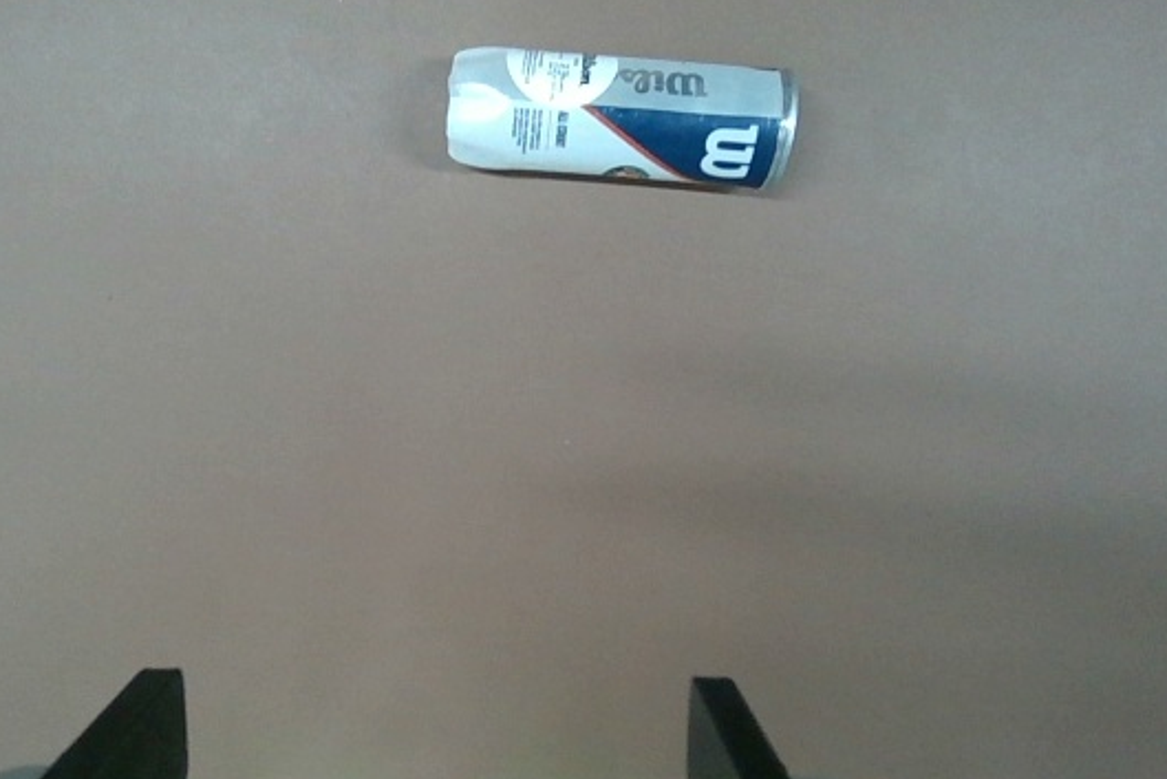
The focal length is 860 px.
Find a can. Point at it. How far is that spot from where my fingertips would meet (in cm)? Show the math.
Where the fingertips would meet: pixel (438, 725), depth ≈ 16.4 cm
Can: pixel (532, 111), depth ≈ 52.7 cm
Ahead = object depth − fingertip depth = 52.7 − 16.4 = 36.3 cm
Right of the fingertips ≈ 3.5 cm
Down from the fingertips ≈ -24.2 cm
Total distance = √(ahead² + right² + down²) = √(36.3² + 3.5² + (-24.2)²) = 43.8 cm
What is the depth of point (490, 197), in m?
0.61
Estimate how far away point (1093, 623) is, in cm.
66.8
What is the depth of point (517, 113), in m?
0.53
